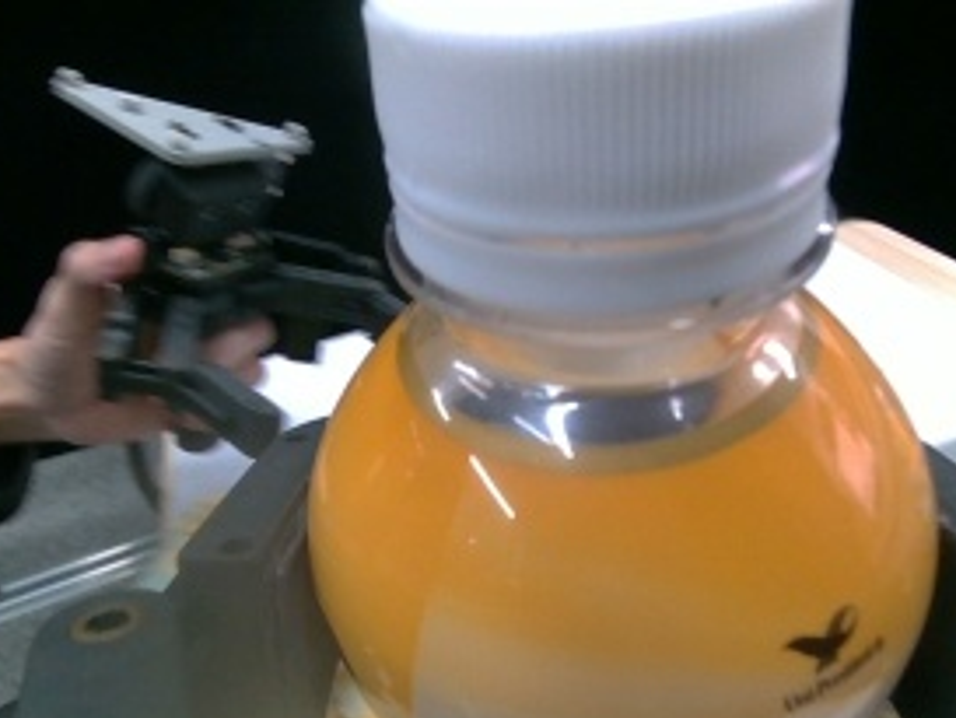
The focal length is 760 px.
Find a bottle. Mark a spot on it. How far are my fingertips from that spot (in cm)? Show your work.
Where the fingertips would meet: pixel (580, 463), depth ≈ 11.2 cm
Bottle: pixel (621, 495), depth ≈ 6.0 cm
Ahead = object depth - fingertip depth = 6.0 - 11.2 = -5.2 cm
Right of the fingertips ≈ -0.1 cm
Down from the fingertips ≈ -0.1 cm
Distance = sqrt(ahead^2 + right^2 + down^2) = sqrt((-5.2)^2 + (-0.1)^2 + (-0.1)^2) = 5.2 cm
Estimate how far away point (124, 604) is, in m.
0.065
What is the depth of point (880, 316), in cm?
49.7
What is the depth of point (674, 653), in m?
0.060
